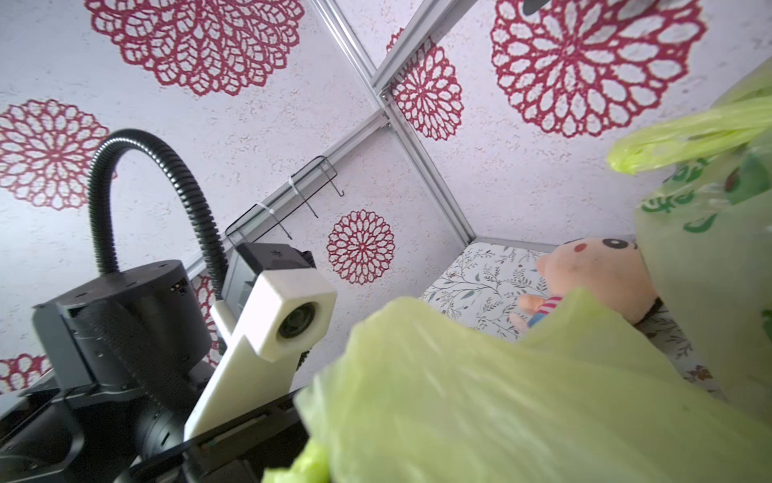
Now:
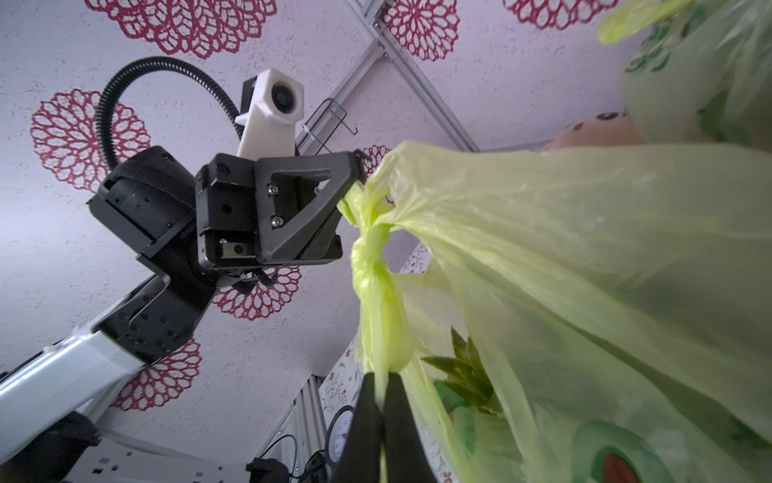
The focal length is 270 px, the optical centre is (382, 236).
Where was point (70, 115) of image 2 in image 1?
[37, 123]
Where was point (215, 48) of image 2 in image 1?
[213, 88]
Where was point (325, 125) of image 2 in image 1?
[313, 181]
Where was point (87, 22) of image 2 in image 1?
[86, 41]
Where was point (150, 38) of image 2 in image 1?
[148, 66]
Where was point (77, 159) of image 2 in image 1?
[29, 169]
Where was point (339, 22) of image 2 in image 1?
[347, 87]
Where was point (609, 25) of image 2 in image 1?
[622, 150]
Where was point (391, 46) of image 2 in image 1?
[395, 118]
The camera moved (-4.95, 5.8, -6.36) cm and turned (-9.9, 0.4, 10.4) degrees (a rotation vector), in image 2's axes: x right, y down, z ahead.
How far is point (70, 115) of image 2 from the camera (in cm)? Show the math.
Same point in image 1: (37, 123)
Lens distortion: small, but non-square pixels can throw off triangulation
Depth by eye: about 48.0 cm
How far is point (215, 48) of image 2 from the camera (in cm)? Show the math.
Same point in image 1: (213, 88)
Lens distortion: small, but non-square pixels can throw off triangulation
Depth by eye: about 54.3 cm
